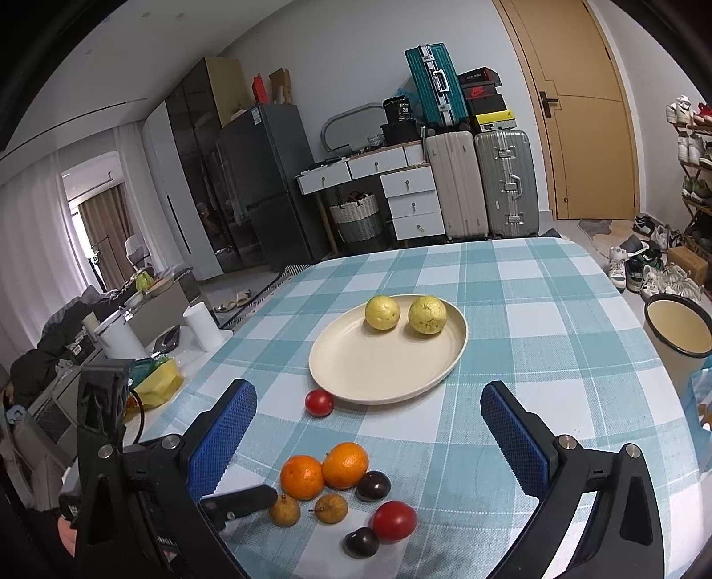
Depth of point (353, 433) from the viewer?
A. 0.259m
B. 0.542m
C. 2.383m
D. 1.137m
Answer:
A
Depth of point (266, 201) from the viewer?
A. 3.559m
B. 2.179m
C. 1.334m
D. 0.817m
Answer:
B
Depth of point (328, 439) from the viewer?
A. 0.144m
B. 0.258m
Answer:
B
